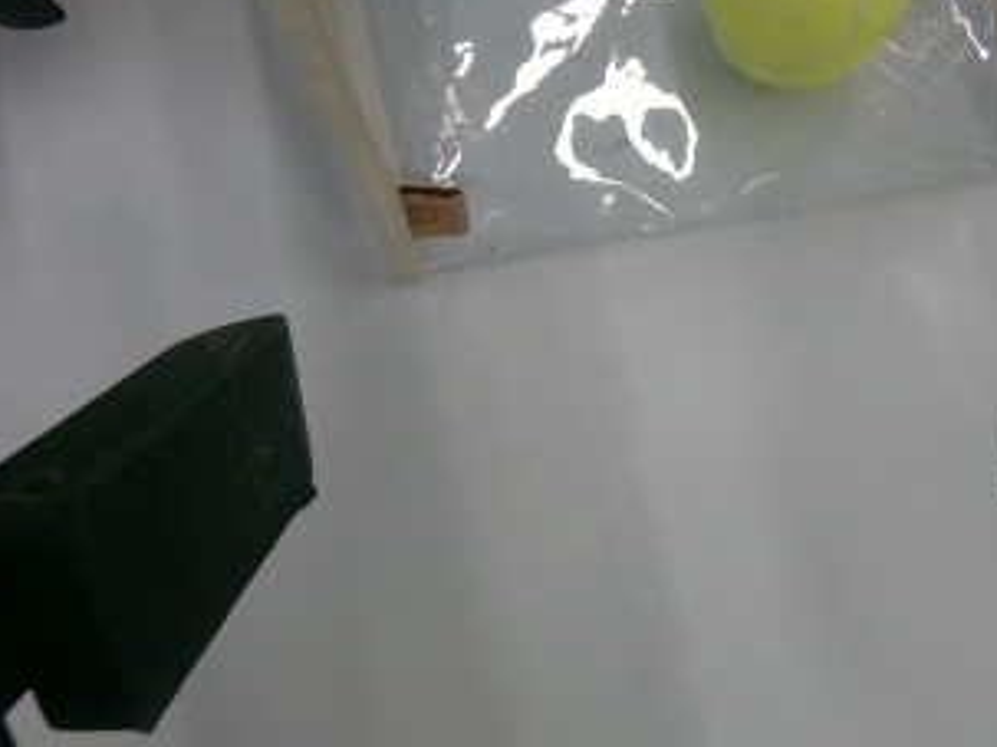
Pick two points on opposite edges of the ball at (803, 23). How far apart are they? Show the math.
Real span ~ 6.1 cm
Edges: (709, 23), (896, 23)
Span in pixels = 896 - 709 = 187 px
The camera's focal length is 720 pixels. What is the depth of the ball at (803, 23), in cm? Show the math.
Distance from the camera = focal length * real span / span in pixels = 720 * 6.1 / 187 = 23.5 cm
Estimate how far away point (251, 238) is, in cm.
24.9
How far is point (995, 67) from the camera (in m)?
0.28
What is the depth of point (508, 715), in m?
0.23
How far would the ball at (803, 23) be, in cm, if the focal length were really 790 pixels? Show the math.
Distance from the camera = focal length * real span / span in pixels = 790 * 6.1 / 187 = 25.8 cm
